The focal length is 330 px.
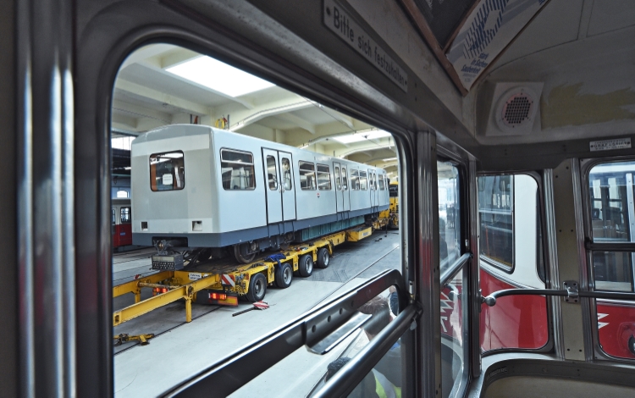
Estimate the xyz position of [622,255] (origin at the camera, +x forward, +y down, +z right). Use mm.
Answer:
(2693, 455, 2464)

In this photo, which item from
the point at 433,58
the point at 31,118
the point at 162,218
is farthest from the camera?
the point at 162,218

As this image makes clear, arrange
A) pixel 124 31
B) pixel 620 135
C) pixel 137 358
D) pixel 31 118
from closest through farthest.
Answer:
1. pixel 31 118
2. pixel 124 31
3. pixel 620 135
4. pixel 137 358

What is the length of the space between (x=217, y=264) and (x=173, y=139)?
8.30ft

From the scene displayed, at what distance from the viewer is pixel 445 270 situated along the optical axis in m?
1.95

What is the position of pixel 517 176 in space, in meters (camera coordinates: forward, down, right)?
(3.40, -0.23, 2.04)

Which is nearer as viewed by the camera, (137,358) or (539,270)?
(539,270)

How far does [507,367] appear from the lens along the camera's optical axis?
2670 millimetres

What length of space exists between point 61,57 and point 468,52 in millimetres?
1639

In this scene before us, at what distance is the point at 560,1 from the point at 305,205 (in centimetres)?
667

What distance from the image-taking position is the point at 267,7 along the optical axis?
1.90 ft

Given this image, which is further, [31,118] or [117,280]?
[117,280]

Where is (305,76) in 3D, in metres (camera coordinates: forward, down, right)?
(0.78, -0.29, -0.03)

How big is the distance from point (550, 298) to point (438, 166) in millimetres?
1628

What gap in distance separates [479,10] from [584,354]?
2.72 meters

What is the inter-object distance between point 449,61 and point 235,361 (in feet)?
4.67

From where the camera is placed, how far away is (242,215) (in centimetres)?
619

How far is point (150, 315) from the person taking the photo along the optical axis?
5.68 meters

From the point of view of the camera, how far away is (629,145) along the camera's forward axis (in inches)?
91.0

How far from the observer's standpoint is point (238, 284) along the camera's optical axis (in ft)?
19.0

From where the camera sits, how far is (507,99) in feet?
7.85

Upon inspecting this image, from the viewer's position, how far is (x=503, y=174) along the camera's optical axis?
268 centimetres

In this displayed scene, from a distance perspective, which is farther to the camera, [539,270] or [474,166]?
[539,270]
